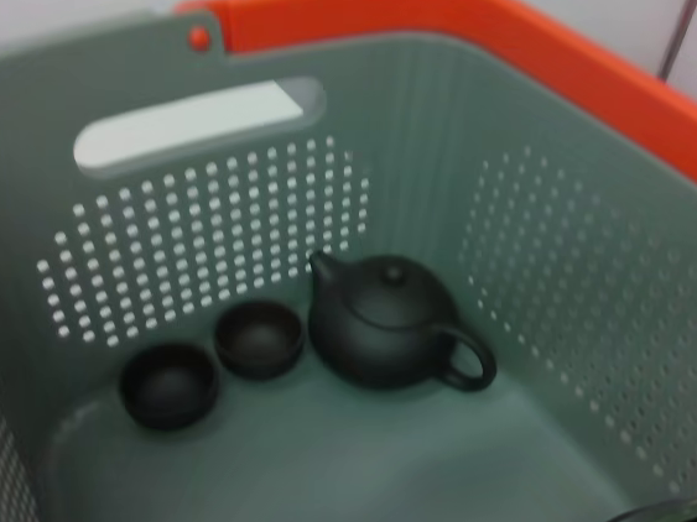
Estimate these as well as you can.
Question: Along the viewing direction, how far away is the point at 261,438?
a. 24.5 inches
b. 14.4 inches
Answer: b

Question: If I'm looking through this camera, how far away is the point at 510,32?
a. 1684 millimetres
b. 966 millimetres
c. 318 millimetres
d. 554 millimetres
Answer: c

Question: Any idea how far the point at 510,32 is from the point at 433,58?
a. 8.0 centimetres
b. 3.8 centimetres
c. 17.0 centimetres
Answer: b

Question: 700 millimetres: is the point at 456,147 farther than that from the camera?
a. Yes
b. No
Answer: b

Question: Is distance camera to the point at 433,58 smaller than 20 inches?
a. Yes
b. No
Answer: a

